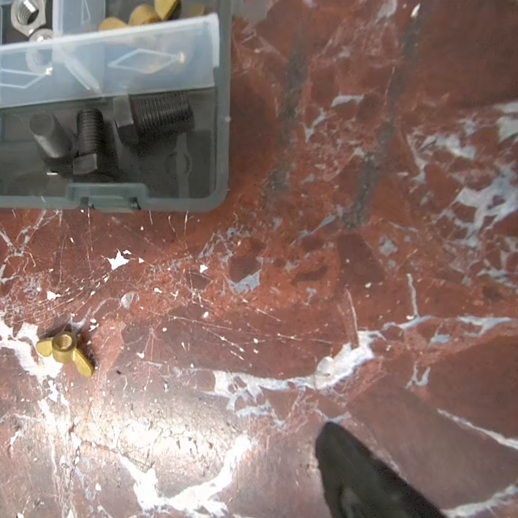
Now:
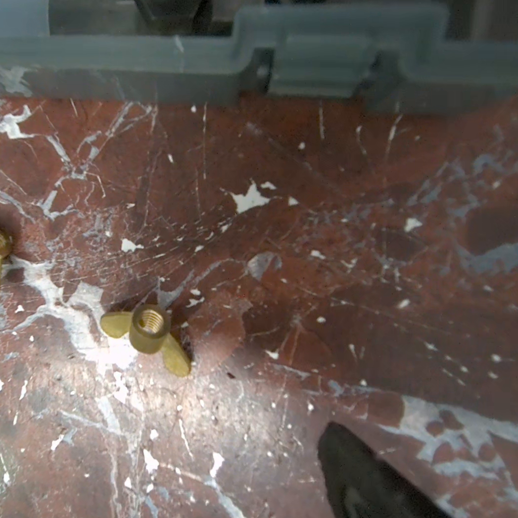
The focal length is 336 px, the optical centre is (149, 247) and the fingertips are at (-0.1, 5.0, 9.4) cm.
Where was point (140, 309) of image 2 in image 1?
[58, 335]
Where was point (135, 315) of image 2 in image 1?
[54, 339]
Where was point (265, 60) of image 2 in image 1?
[85, 203]
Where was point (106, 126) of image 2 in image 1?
[33, 223]
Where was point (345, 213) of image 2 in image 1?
[168, 265]
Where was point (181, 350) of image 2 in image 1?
[87, 359]
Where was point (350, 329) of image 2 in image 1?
[180, 333]
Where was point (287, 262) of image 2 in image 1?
[142, 297]
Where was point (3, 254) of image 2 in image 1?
out of view
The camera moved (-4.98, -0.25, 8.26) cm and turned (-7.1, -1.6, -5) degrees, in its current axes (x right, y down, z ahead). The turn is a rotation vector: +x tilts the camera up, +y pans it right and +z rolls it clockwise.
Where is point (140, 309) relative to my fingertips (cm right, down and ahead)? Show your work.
In image 1: (58, 335)
Lens distortion: small
Corrected for the turn = (58, 335) rotated by (7.1, 1.6, 5) degrees = (65, 284)
Shift in x = 65 − 140 = -75 px
Pixels from centre = 65 − 149 = -84 px
Depth = (focal length × move right − pixels from centre × move ahead) / shift = (336 × (-4.98) − (-84) × 8.26) / (-75) = (-1673.28 − (-693.84)) / (-75) = -979.44 / (-75) = 13.1 cm
Right of the camera ≈ -0.4 cm
Down from the camera ≈ 2.2 cm
Offset = (right, down, depth) − fingertips = (-0.4, 2.2, 13.1) − (-0.1, 5.0, 9.4) = (-0.3, -2.8, 3.7) cm
Between the fingers? no
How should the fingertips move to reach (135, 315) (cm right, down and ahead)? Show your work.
In image 1: (54, 339)
Lens distortion: small
Corrected for the turn = (54, 339) rotated by (7.1, 1.6, 5) degrees = (61, 287)
Shift in x = 61 − 135 = -74 px
Pixels from centre = 61 − 149 = -88 px
Depth = (focal length × move right − pixels from centre × move ahead) / shift = (336 × (-4.98) − (-88) × 8.26) / (-74) = (-1673.28 − (-726.88)) / (-74) = -946.4 / (-74) = 12.8 cm
Right of the camera ≈ -0.5 cm
Down from the camera ≈ 2.4 cm
Offset = (right, down, depth) − fingertips = (-0.5, 2.4, 12.8) − (-0.1, 5.0, 9.4) = (-0.4, -2.6, 3.4) cm
Between the fingers? no
